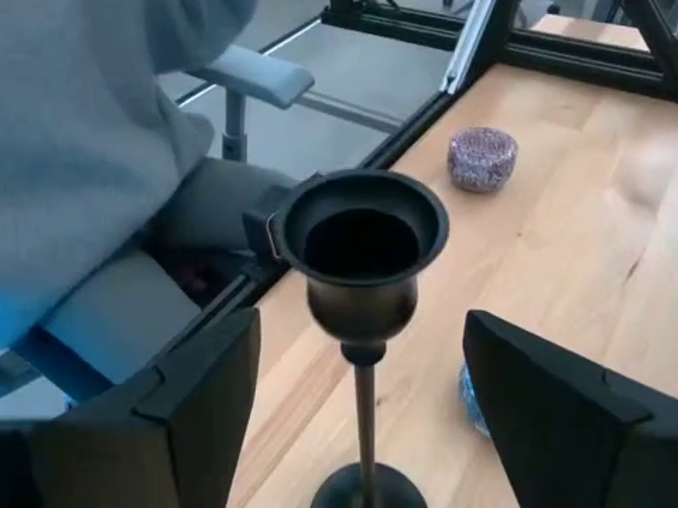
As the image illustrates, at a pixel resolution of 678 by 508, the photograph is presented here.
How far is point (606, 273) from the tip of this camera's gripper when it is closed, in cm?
32.6

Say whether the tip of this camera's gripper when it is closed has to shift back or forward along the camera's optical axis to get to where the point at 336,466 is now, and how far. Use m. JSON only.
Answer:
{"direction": "forward", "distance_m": 0.166}

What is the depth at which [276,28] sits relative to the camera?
2.79 metres

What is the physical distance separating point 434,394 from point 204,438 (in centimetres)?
25.6

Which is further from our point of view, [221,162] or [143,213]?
[221,162]

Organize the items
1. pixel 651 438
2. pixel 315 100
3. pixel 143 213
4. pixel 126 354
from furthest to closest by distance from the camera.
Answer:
pixel 315 100, pixel 143 213, pixel 126 354, pixel 651 438

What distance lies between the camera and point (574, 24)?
0.65 m

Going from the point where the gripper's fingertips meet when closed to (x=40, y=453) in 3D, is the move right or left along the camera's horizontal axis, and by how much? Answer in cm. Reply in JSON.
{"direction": "left", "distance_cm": 3.1}

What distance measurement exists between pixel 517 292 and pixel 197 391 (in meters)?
0.33

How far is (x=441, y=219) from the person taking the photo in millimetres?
90

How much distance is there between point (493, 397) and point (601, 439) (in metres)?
0.03

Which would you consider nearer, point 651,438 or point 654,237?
point 651,438

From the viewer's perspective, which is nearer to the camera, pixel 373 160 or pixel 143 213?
pixel 373 160

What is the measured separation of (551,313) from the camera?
0.34 meters

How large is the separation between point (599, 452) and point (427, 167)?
0.42 metres

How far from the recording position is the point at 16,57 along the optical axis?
1.513 feet

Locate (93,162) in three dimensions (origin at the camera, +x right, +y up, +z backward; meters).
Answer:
(-0.310, 0.115, -0.567)

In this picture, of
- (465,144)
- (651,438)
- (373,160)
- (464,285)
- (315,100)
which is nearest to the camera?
(651,438)

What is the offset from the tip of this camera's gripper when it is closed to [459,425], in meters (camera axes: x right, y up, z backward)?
(0.068, -0.089, -0.179)

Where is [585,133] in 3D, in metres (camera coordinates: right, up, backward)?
(0.262, 0.129, -0.493)

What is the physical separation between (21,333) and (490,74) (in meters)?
0.73

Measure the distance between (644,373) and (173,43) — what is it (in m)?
0.67

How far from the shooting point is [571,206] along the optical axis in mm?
419

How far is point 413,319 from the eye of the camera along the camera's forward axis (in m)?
0.34

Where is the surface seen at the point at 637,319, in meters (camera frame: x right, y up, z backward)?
(0.215, -0.047, -0.335)

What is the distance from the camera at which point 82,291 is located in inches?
23.99

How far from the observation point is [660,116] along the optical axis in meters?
0.51
